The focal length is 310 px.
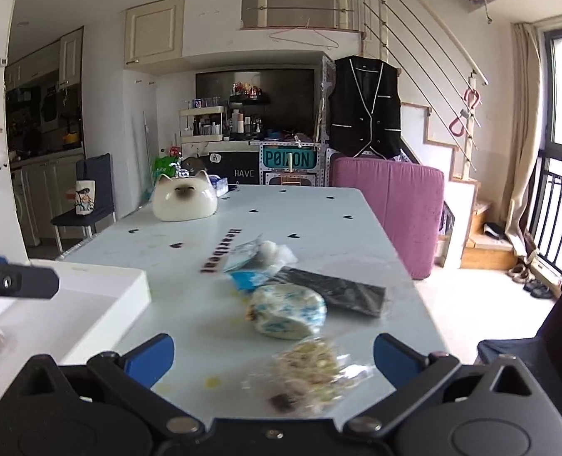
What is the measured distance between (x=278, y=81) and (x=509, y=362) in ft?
8.10

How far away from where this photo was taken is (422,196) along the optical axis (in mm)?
1796

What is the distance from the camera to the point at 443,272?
2066 millimetres

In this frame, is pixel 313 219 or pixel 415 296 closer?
pixel 415 296

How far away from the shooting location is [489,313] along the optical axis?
1.56 meters

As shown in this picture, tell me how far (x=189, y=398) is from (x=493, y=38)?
10.407 ft

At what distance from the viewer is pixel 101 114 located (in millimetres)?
1960

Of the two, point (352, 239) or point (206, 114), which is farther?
point (206, 114)

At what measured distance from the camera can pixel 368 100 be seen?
1.77 m

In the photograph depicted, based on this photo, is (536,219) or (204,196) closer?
(204,196)

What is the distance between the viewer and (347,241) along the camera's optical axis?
64.4 centimetres

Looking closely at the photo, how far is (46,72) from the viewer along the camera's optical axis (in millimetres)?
1892

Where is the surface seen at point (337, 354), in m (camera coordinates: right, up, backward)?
(0.056, -0.121, -0.279)

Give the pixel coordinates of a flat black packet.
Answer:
(336, 289)

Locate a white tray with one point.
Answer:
[111,300]

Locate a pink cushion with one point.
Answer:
[388,208]

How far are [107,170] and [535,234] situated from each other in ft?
11.55

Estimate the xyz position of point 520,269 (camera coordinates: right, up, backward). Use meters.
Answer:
(1.988, -0.286, -1.992)

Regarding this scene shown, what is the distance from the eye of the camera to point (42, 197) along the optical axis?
2226 mm

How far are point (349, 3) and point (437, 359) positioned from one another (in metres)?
2.20
